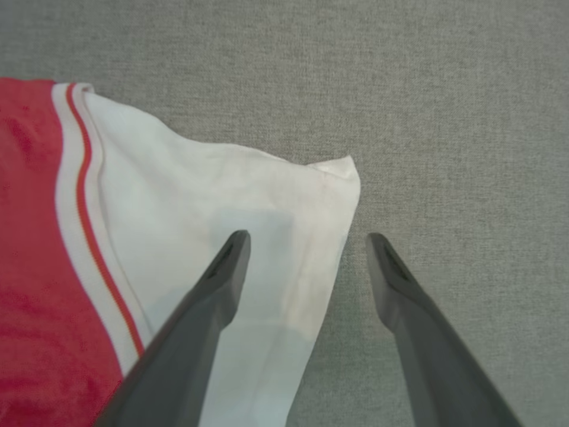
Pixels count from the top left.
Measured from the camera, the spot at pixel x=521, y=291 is 0.143 m away.
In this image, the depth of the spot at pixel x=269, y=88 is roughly 0.134 m.
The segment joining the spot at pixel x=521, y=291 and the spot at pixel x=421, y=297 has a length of 0.110 m.
